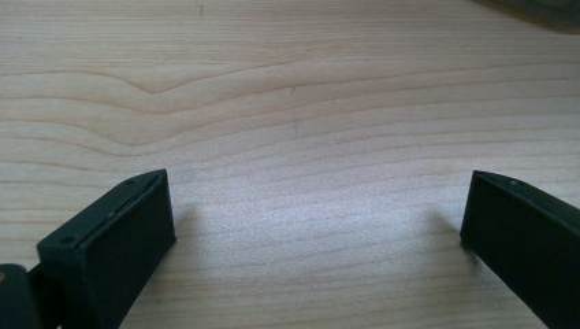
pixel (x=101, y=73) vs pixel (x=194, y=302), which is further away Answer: pixel (x=101, y=73)
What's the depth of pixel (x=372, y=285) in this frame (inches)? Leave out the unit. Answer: 3.5
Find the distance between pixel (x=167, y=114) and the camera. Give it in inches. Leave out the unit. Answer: 4.6
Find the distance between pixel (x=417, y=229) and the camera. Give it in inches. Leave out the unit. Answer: 3.8
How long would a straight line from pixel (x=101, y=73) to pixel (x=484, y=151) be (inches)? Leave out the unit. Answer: 6.2
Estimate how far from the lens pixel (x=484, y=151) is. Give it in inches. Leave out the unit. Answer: 4.3
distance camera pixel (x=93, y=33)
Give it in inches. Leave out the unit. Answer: 5.4
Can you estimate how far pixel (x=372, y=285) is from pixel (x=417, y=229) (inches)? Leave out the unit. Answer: 0.9
